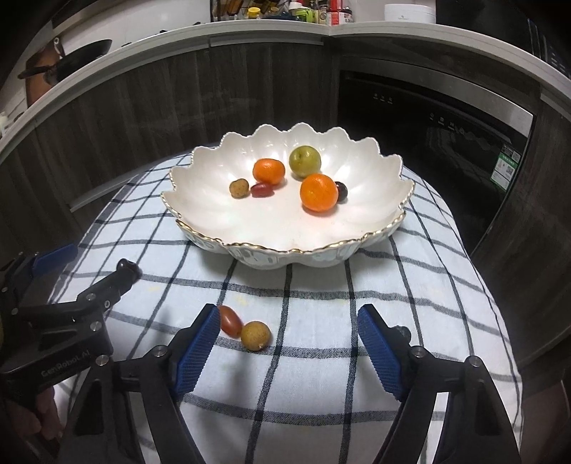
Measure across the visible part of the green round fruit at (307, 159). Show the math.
Physical size ~ 4.7 cm
Endpoints: (289, 167), (320, 155)
Size in pixels = sqrt((320 - 289)**2 + (167 - 155)**2) = 33 px
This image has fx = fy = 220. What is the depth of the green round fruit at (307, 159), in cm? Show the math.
Depth = focal length * physical size / size in pixels = 220 * 4.7 / 33 = 31.3 cm
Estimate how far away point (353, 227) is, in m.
0.239
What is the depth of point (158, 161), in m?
0.554
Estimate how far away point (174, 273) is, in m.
0.212
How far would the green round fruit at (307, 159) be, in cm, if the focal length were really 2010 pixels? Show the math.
Depth = focal length * physical size / size in pixels = 2010 * 4.7 / 33 = 286.3 cm
